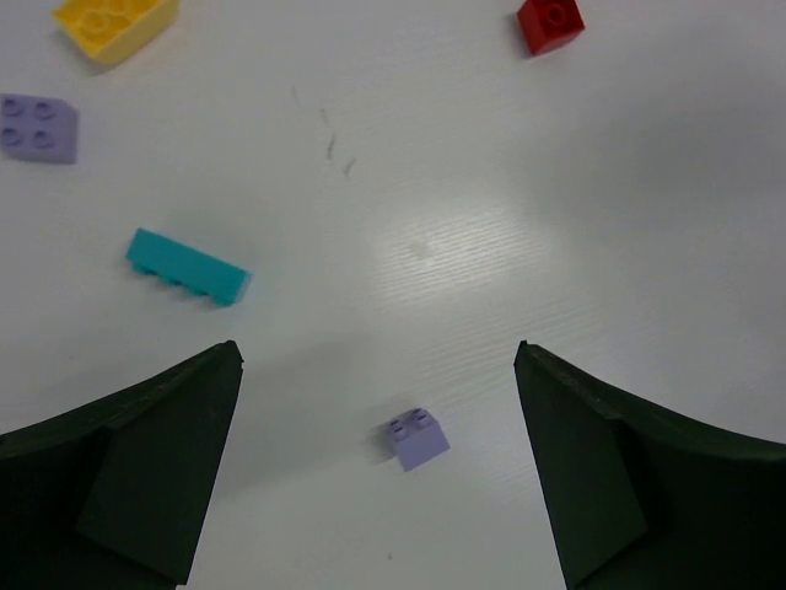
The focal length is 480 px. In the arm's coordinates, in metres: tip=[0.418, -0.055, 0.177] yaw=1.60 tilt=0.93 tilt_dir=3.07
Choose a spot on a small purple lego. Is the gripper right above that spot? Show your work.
Small purple lego: pixel (415, 439)
Spot straight below the gripper: (350, 338)
Error right in the picture ≈ 0.038 m
Error up in the picture ≈ -0.061 m
Picture right, in the arm's axes = (cos(yaw), sin(yaw)) = (cos(1.60), sin(1.60)) = (-0.029, 1.000)
Picture up, in the arm's axes = (-sin(yaw), cos(yaw)) = (-1.000, -0.029)
Move = error right × picture right + error up × picture up = 0.038 × (-0.029, 1.000) + (-0.061) × (-1.000, -0.029) = (0.060, 0.040) m
Goal = tip + move = (0.418, -0.055) + (0.060, 0.040) = (0.478, -0.015) m
Distance to move = √(0.060² + 0.040²) = 0.072 m
Lined up (within 0.02 m)? 0.072 ≥ 0.02, so no
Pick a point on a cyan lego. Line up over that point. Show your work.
Cyan lego: pixel (187, 267)
Spot straight below the gripper: (350, 338)
Error right in the picture ≈ -0.094 m
Error up in the picture ≈ 0.042 m
Picture right, in the arm's axes = (cos(yaw), sin(yaw)) = (cos(1.60), sin(1.60)) = (-0.029, 1.000)
Picture up, in the arm's axes = (-sin(yaw), cos(yaw)) = (-1.000, -0.029)
Move = error right × picture right + error up × picture up = -0.094 × (-0.029, 1.000) + 0.042 × (-1.000, -0.029) = (-0.039, -0.095) m
Goal = tip + move = (0.418, -0.055) + (-0.039, -0.095) = (0.379, -0.150) m
Distance to move = √((-0.039)² + (-0.095)²) = 0.103 m
Lined up to begin with (within 0.02 m)? 0.103 ≥ 0.02, so no
